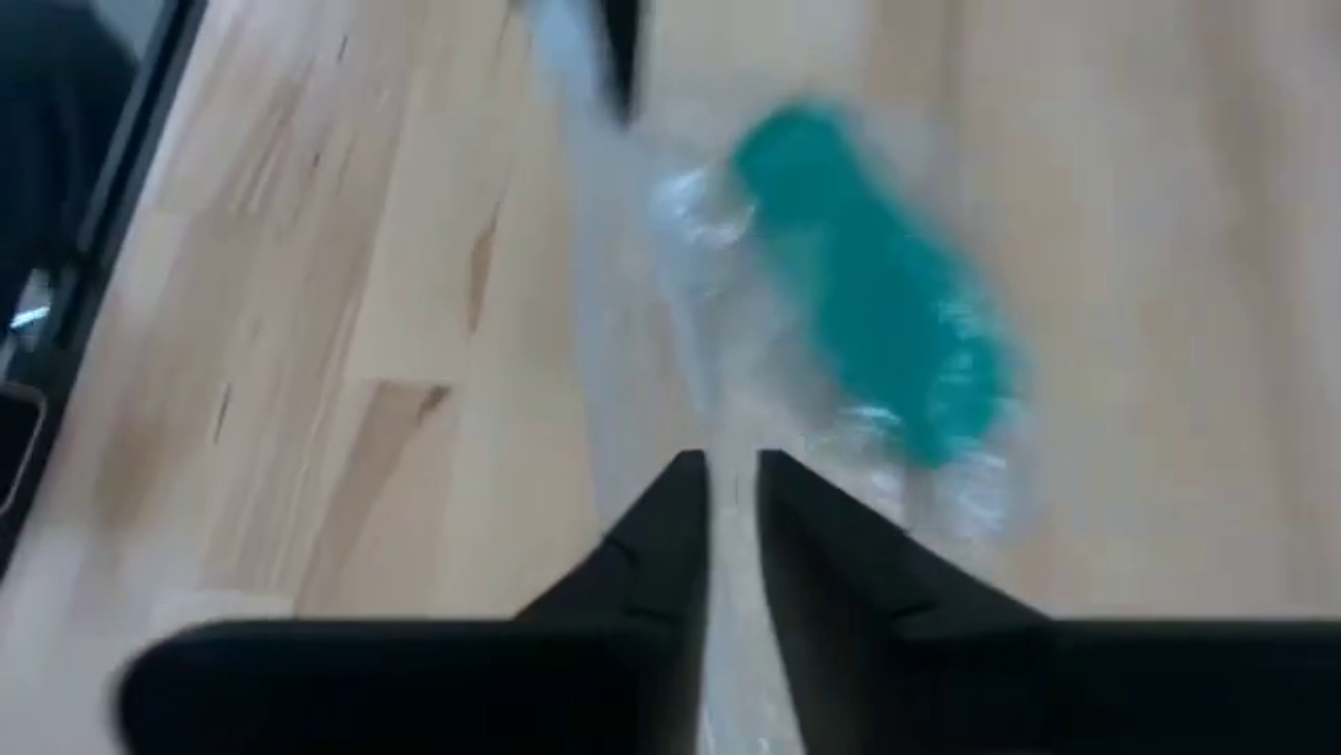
In reality, the teal-green ribbed cloth bandage is 0.06 m wide.
Measured end to end, the teal-green ribbed cloth bandage is approximately 0.14 m.
The z-distance from the camera to the teal-green ribbed cloth bandage is 0.24 m.
